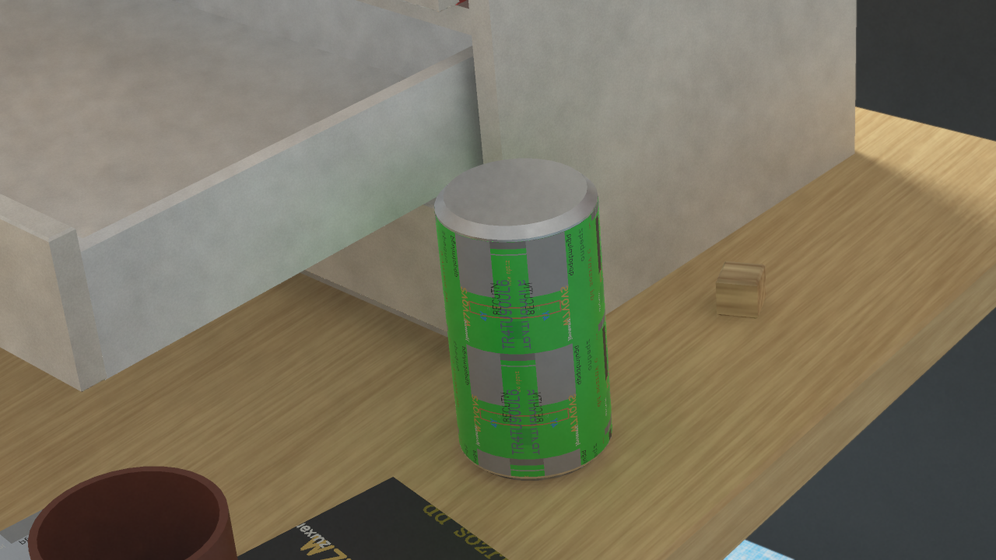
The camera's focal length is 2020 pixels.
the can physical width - 0.064 m
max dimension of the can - 0.134 m
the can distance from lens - 0.801 m
